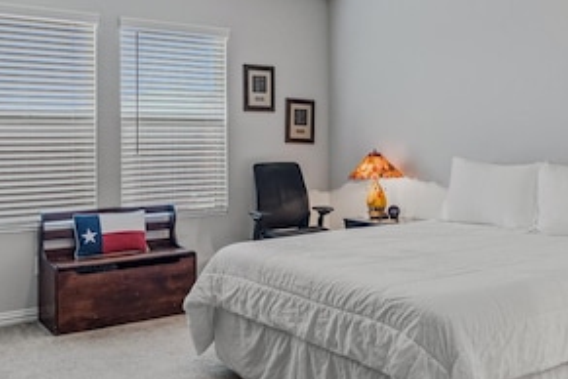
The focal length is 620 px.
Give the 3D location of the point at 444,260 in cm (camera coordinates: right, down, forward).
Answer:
(75, 33, 293)

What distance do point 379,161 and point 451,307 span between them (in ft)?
10.3

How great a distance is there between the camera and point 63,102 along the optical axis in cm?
457

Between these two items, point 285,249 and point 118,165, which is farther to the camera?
point 118,165

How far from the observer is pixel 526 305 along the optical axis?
237cm

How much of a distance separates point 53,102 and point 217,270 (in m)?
2.15

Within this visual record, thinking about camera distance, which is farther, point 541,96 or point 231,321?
point 541,96

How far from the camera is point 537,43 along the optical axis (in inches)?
170

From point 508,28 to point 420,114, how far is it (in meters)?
1.00

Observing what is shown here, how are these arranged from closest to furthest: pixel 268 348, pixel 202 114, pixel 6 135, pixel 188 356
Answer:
1. pixel 268 348
2. pixel 188 356
3. pixel 6 135
4. pixel 202 114

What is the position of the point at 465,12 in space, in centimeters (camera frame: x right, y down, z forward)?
(139, -136, 478)

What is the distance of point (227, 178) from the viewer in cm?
545

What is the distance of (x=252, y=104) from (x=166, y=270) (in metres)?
1.82

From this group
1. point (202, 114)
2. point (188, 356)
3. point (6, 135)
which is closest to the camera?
point (188, 356)

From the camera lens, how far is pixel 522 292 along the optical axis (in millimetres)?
2403

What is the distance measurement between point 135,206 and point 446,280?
3071mm

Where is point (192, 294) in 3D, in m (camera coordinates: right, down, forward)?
(-0.51, 0.58, 3.39)

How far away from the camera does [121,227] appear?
4.57 meters

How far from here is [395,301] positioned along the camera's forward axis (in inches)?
91.6

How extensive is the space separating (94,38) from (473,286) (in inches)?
139

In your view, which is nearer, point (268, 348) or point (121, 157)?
point (268, 348)

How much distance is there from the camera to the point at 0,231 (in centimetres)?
436

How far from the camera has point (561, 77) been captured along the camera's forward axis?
4211mm
